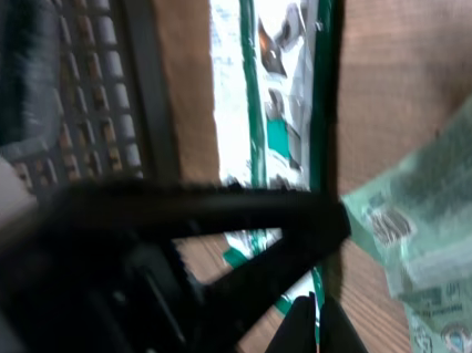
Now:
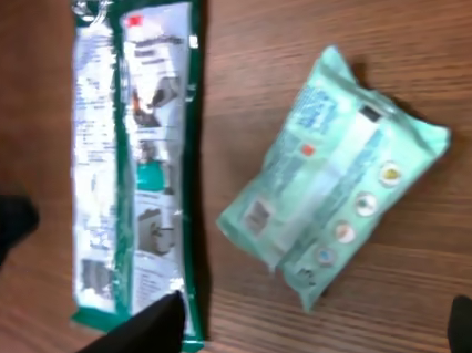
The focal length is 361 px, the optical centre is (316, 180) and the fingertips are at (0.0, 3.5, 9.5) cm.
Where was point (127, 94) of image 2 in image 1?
[254, 28]
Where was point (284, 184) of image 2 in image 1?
[441, 211]
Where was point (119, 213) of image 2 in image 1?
[253, 169]
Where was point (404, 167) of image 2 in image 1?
out of view
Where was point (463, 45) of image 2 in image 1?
out of view
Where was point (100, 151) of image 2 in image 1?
[234, 95]
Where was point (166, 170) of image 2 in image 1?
[291, 137]
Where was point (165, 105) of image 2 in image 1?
[291, 47]
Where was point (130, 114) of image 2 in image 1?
[258, 55]
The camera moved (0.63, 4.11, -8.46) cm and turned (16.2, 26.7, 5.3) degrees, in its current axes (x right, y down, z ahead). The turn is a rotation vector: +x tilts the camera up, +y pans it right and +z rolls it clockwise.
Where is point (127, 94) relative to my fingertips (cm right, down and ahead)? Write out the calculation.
Match in image 1: (254, 28)
Lens distortion: small
Without the rotation = (254, 28) rotated by (-16.2, -26.7, -5.3) degrees = (51, 135)
Shift in x = 51 - 127 = -76 px
Pixels from centre = 51 - 316 = -265 px
Depth = (focal length · move right - pixels from centre · move ahead) / shift = (361 · 0.63 - (-265) · (-8.46)) / (-76) = (227.43 - 2241.9) / (-76) = -2014.47 / (-76) = 26.5 cm
Right of the camera = (x - centre x) · depth / focal length = (127 - 316) · 26.5 / 361 = -13.9 cm
Down from the camera = (y - centre y) · depth / focal length = (94 - 180) · 26.5 / 361 = -6.3 cm
Offset = (right, down, depth) - fingertips = (-13.9, -6.3, 26.5) - (0.0, 3.5, 9.5) = (-13.9, -9.8, 17.0) cm
Would the fingertips close on that exact spot? no
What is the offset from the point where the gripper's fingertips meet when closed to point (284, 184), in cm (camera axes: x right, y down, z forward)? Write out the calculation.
Match in image 1: (441, 211)
Lens distortion: small
Without the rotation = (441, 211) rotated by (-16.2, -26.7, -5.3) degrees = (276, 312)
Shift in y = 312 - 184 = 128 px
Pixels from centre = 312 - 180 = 132 px
Depth = (focal length · move down - pixels from centre · move ahead) / shift = (361 · 4.11 - 132 · (-8.46)) / 128 = (1483.71 - (-1116.72)) / 128 = 2600.43 / 128 = 20.3 cm
Right of the camera = (x - centre x) · depth / focal length = (284 - 316) · 20.3 / 361 = -1.8 cm
Down from the camera = (y - centre y) · depth / focal length = (184 - 180) · 20.3 / 361 = 0.2 cm
Offset = (right, down, depth) - fingertips = (-1.8, 0.2, 20.3) - (0.0, 3.5, 9.5) = (-1.8, -3.3, 10.8) cm
Would the fingertips close on that exact spot? no
